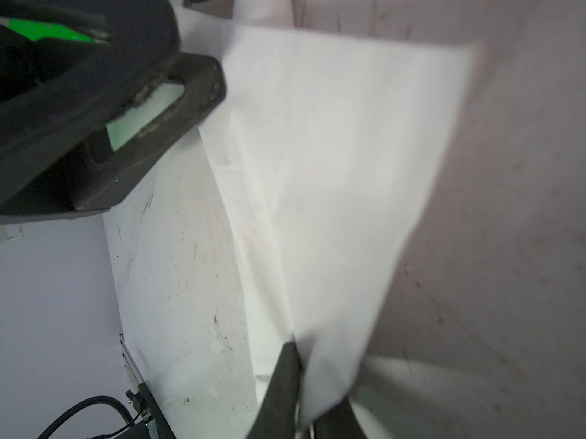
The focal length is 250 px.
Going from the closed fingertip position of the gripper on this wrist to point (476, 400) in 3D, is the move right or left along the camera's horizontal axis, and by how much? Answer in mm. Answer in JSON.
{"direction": "right", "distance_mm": 43}

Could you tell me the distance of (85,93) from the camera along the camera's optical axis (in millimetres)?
64

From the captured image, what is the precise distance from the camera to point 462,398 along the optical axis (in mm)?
64

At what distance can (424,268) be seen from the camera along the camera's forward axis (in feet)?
0.213

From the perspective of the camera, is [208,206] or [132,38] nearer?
[132,38]

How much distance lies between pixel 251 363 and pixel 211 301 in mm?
49

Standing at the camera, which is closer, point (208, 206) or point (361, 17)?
point (361, 17)

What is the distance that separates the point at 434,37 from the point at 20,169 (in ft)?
0.355

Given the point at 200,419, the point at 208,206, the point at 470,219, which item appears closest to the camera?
the point at 470,219

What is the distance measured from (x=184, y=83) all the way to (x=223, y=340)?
14.5cm

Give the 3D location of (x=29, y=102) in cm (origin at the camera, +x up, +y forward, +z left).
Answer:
(2.7, 6.3, 6.5)

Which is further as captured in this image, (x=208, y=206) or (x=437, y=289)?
(x=208, y=206)

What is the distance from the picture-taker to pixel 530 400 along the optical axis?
2.09 inches

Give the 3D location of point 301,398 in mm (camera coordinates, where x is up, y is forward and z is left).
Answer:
(-49, 74, -3)

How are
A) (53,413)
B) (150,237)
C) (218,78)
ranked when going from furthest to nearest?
(53,413)
(150,237)
(218,78)

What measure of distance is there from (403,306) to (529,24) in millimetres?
66

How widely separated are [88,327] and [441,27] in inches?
30.47

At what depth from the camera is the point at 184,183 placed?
175mm

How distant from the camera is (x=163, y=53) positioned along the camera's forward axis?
6.5 cm

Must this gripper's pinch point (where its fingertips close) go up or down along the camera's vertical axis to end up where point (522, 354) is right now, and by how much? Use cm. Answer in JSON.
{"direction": "up", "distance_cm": 2.0}

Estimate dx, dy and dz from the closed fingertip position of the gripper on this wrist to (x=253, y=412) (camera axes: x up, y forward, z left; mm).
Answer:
(-59, 55, 26)

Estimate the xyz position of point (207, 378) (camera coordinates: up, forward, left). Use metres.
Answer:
(-0.116, 0.200, 0.067)

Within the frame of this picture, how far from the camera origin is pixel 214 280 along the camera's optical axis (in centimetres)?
16.2

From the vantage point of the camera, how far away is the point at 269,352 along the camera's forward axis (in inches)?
4.77

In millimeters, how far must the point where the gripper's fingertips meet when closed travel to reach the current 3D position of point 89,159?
108

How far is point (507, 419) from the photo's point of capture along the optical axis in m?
0.057

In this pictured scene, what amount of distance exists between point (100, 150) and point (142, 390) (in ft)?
1.481
